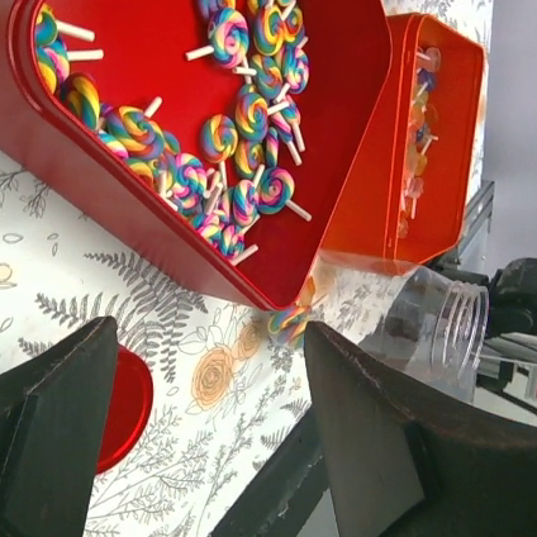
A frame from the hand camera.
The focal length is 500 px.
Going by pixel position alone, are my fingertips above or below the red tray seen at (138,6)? below
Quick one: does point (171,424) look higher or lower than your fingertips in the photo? lower
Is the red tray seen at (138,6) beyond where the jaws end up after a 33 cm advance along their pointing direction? nope
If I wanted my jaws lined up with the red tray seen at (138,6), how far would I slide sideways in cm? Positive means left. +3.3
